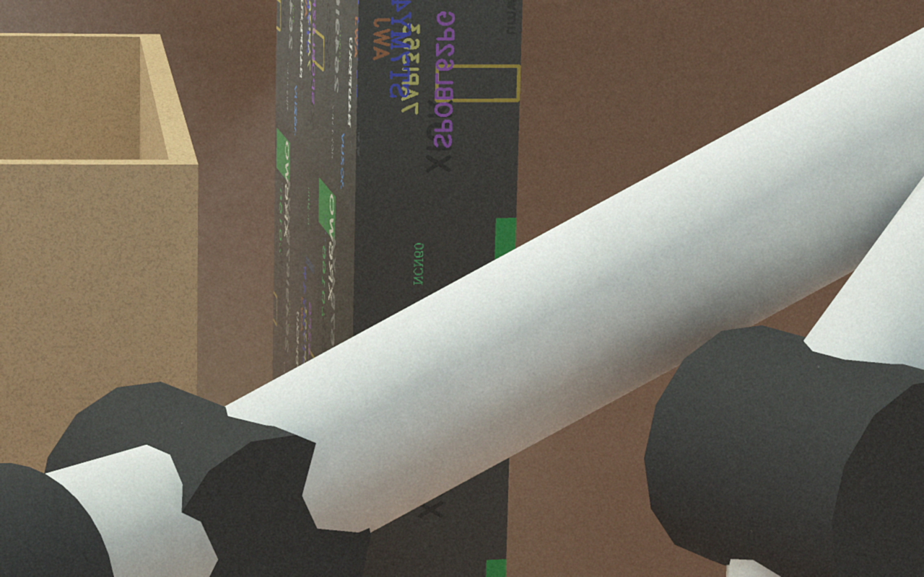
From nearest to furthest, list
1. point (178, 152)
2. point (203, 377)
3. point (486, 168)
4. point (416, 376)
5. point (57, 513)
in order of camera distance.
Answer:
point (57, 513) → point (416, 376) → point (178, 152) → point (486, 168) → point (203, 377)

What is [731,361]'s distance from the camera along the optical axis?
63.9 centimetres

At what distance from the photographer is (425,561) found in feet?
2.915

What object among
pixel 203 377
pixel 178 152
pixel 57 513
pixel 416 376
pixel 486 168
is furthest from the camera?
pixel 203 377

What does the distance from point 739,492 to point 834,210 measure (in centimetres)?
7.9

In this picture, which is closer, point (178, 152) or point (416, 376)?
point (416, 376)

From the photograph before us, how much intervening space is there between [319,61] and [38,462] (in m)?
0.203

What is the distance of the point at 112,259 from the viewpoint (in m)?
0.776

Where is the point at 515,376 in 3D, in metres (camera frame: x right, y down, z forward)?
(0.013, 0.020, 0.660)

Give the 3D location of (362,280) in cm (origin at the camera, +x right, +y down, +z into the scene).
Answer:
(-3.0, -0.2, 86.6)

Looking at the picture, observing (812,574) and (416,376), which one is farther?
(416,376)

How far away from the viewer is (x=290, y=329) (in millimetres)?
1011

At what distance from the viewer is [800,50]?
2.920 meters

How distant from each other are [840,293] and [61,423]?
24.3 centimetres

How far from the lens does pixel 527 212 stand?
1.957 meters

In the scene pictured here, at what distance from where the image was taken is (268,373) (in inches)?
58.01

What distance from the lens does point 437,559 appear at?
35.01 inches

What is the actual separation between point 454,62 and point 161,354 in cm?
14.0

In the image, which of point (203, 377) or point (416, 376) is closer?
point (416, 376)

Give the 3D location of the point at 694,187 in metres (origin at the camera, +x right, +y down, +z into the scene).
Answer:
(0.055, -0.024, 0.665)

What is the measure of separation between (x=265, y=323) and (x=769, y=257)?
3.110 feet

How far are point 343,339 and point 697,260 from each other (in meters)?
0.247

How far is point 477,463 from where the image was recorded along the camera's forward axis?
0.671 meters
